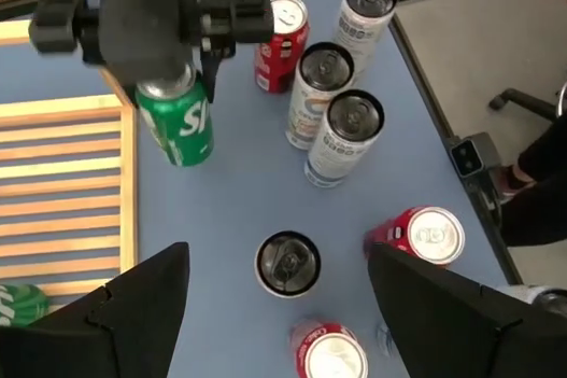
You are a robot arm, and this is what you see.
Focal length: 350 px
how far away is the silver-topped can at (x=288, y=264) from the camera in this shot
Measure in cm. 29.7 centimetres.
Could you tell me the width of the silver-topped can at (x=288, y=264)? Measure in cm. 5.6 centimetres.
